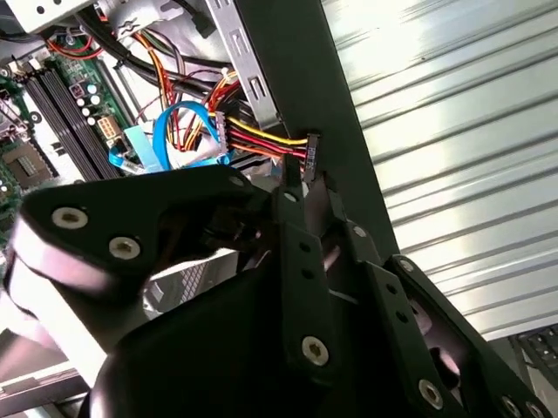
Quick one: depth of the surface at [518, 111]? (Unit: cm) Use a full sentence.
The camera is separated from the surface at [518, 111] by 34.3 cm.
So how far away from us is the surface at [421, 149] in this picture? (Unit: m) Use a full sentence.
The surface at [421, 149] is at a depth of 0.361 m.
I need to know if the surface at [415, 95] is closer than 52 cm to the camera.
Yep
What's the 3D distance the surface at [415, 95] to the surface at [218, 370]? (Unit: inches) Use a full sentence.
Taking depth into account, the surface at [415, 95] and the surface at [218, 370] are 13.5 in apart.
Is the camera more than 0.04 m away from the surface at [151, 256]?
Yep
